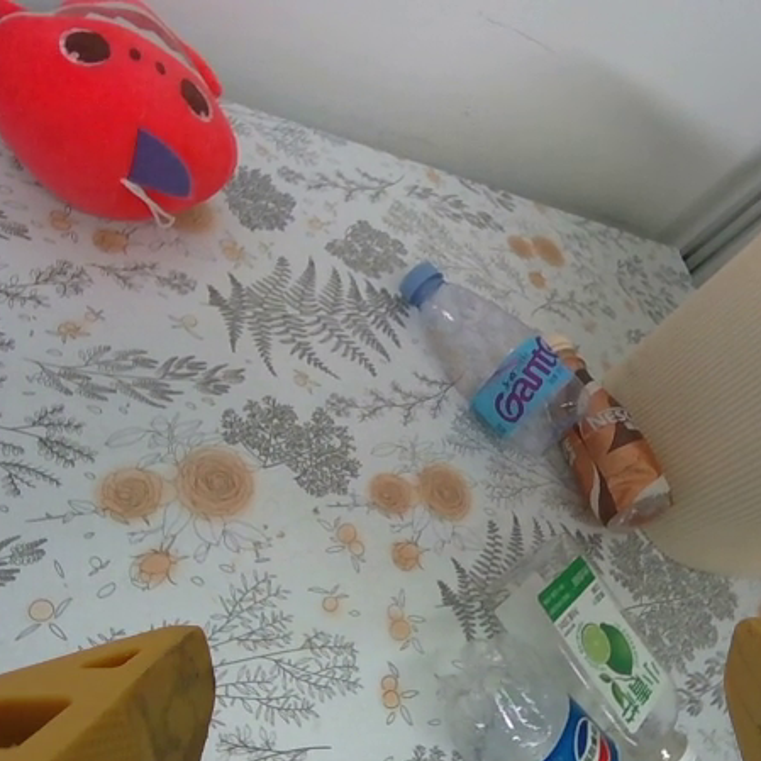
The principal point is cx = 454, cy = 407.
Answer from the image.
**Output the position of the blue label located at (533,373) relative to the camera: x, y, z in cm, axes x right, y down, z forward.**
[5.2, -2.2, 44.5]

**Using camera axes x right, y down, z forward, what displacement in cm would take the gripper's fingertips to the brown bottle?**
[10.8, 0.1, 38.0]

